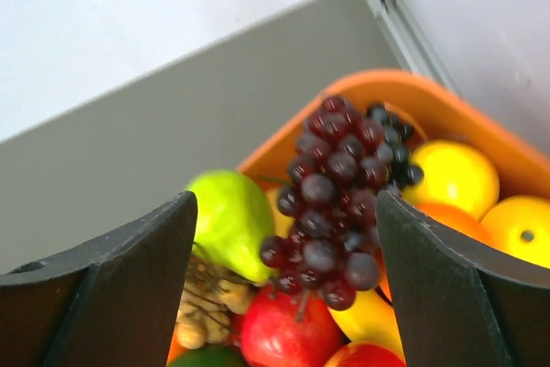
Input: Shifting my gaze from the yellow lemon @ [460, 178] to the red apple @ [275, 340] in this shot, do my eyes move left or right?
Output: left
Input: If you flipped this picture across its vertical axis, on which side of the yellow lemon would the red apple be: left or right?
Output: right
